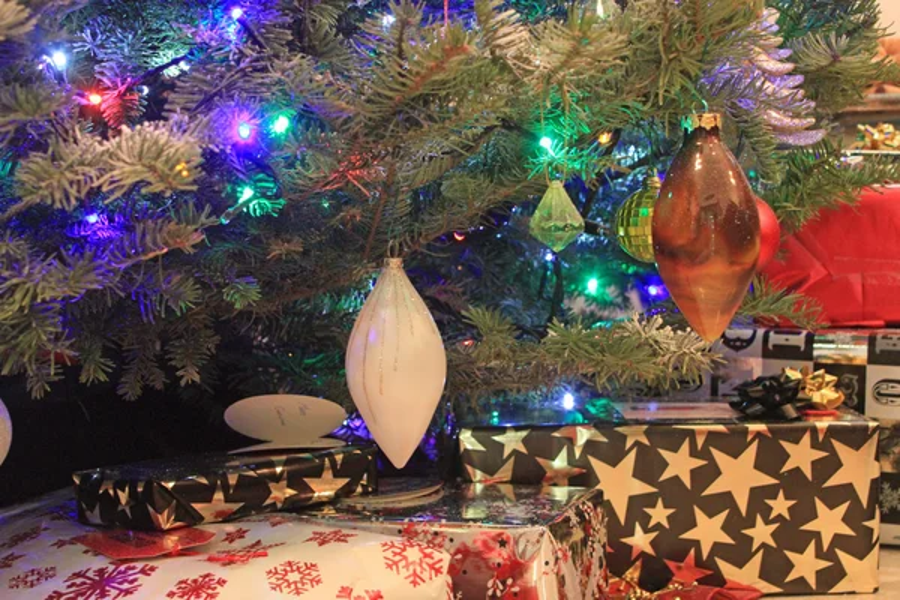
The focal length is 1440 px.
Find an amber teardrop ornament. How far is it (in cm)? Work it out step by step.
Pixel: (707, 228)
Opposite edges: (704, 114), (710, 339)
Apparent size = √((710 - 704)² + (339 - 114)²) = 225 px
Actual size ≈ 13.8 cm
Depth = focal length · actual size / apparent size = 1440 · 13.8 / 225 = 88.3 cm
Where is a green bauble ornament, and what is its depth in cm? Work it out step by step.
Pixel: (638, 221)
Opposite edges: (632, 257), (648, 177)
Apparent size = √((648 - 632)² + (257 - 177)²) = 82 px
Actual size ≈ 6.1 cm
Depth = focal length · actual size / apparent size = 1440 · 6.1 / 82 = 107.1 cm
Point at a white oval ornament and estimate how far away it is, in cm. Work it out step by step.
Pixel: (396, 365)
Opposite edges: (392, 258), (399, 467)
Apparent size = √((399 - 392)² + (467 - 258)²) = 209 px
Actual size ≈ 13.3 cm
Depth = focal length · actual size / apparent size = 1440 · 13.3 / 209 = 91.6 cm
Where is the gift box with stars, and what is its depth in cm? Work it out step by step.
Pixel: (711, 492)
Opposite edges: (459, 444), (876, 522)
Apparent size = √((876 - 459)² + (522 - 444)²) = 424 px
Actual size ≈ 34.2 cm
Depth = focal length · actual size / apparent size = 1440 · 34.2 / 424 = 116.2 cm
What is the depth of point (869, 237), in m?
1.401
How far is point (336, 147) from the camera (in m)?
0.869
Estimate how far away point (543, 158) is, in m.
1.015
